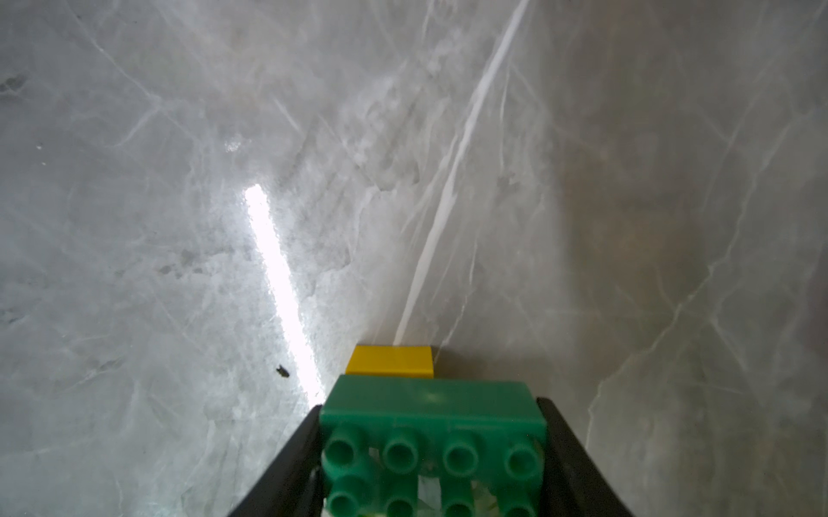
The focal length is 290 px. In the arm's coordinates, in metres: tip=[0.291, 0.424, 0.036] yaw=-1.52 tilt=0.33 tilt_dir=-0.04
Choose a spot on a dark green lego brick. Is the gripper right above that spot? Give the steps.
Dark green lego brick: pixel (458, 431)
Where the gripper would land: (411, 374)
Offset right in the picture ≈ 0.010 m
Offset up in the picture ≈ 0.015 m, ignoring height (the point only appears below the landing spot because of the viewpoint)
Picture right, in the arm's axes = (cos(yaw), sin(yaw)) = (cos(-1.52), sin(-1.52)) = (0.051, -0.999)
Picture up, in the arm's axes = (-sin(yaw), cos(yaw)) = (0.999, 0.051)
Move = offset right · picture right + offset up · picture up = 0.010 · (0.051, -0.999) + 0.015 · (0.999, 0.051) = (0.015, -0.009) m
Target = tip + move = (0.291, 0.424) + (0.015, -0.009) = (0.306, 0.415) m
Length of the move = √(0.015² + (-0.009)²) = 0.017 m
Lined up (within 0.02 m)? 0.017 < 0.02, so yes
